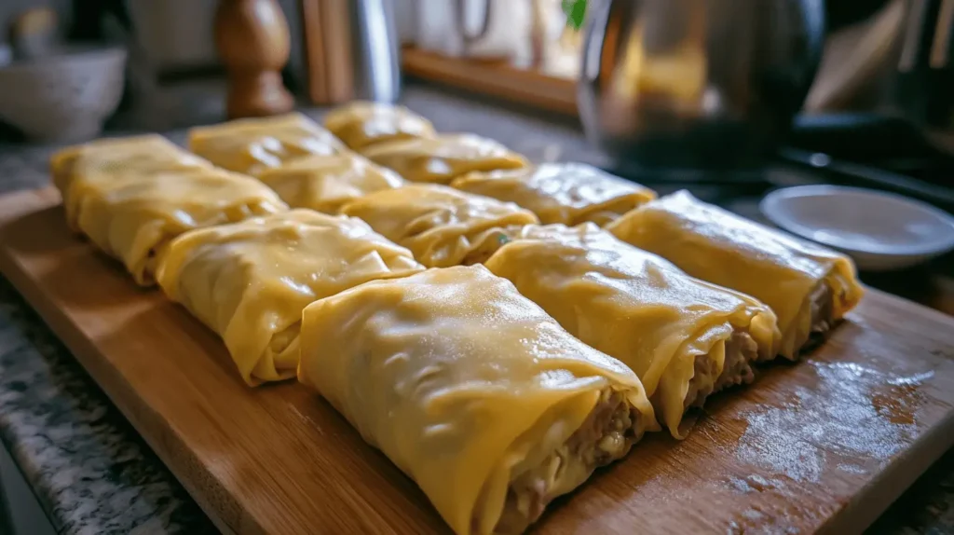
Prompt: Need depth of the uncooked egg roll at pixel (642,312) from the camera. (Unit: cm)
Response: about 30.9 centimeters

